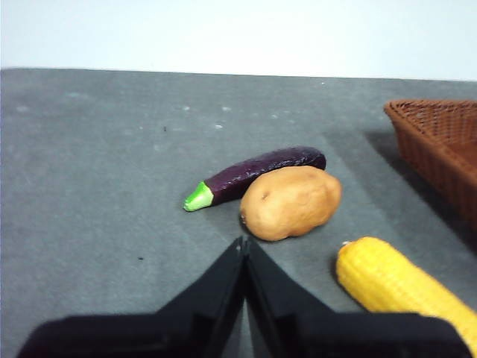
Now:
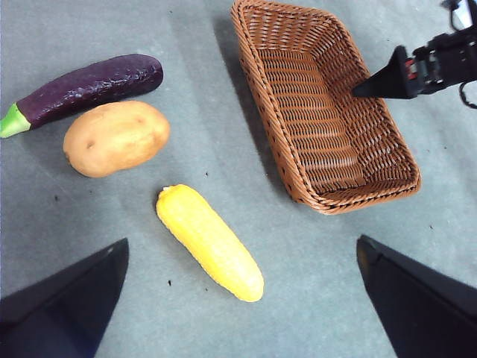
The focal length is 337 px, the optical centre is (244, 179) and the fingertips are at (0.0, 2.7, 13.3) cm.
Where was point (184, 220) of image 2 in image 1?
[377, 271]
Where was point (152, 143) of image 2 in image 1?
[324, 197]
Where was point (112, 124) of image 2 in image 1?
[285, 176]
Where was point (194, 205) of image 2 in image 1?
[388, 253]
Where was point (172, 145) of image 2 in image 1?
[343, 220]
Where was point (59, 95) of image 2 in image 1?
[238, 173]
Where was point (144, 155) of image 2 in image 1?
[317, 211]
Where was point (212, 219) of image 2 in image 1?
[414, 271]
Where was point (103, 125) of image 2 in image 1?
[276, 178]
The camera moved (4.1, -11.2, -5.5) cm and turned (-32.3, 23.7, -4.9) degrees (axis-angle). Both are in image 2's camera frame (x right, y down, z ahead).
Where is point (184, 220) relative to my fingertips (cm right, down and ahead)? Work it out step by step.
Match in image 1: (377, 271)
Lens distortion: small
With the camera's turn undone = (377, 271) rotated by (32.3, -23.7, 4.9) degrees = (229, 78)
Parallax in y = 78 - 220 = -142 px
Pixels from centre = 78 - 179 = -101 px
Depth = (focal length * move down - pixels from centre * move ahead) / parallax = (337 * (-11.2) - (-101) * (-5.5)) / (-142) = (-3774.4 - 555.5) / (-142) = -4329.9 / (-142) = 30.5 cm
Right of the camera = (x - centre x) * depth / focal length = (184 - 244) * 30.5 / 337 = -5.4 cm
Down from the camera = (y - centre y) * depth / focal length = (220 - 179) * 30.5 / 337 = 3.7 cm
From the fingertips = (right, down, depth) - fingertips = (-5.4, 3.7, 30.5) - (0.0, 2.7, 13.3) = (-5.4, 1.0, 17.2) cm
Between the fingers? no
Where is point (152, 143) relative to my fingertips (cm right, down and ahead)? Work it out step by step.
Match in image 1: (324, 197)
Lens distortion: small
With the camera's turn undone = (324, 197) rotated by (32.3, -23.7, 4.9) degrees = (187, -10)
Parallax in y = -10 - 143 = -153 px
Pixels from centre = -10 - 179 = -189 px
Depth = (focal length * move down - pixels from centre * move ahead) / parallax = (337 * (-11.2) - (-189) * (-5.5)) / (-153) = (-3774.4 - 1039.5) / (-153) = -4813.9 / (-153) = 31.5 cm
Right of the camera = (x - centre x) * depth / focal length = (152 - 244) * 31.5 / 337 = -8.6 cm
Down from the camera = (y - centre y) * depth / focal length = (143 - 179) * 31.5 / 337 = -3.4 cm
From the fingertips = (right, down, depth) - fingertips = (-8.6, -3.4, 31.5) - (0.0, 2.7, 13.3) = (-8.6, -6.1, 18.2) cm
Between the fingers? no
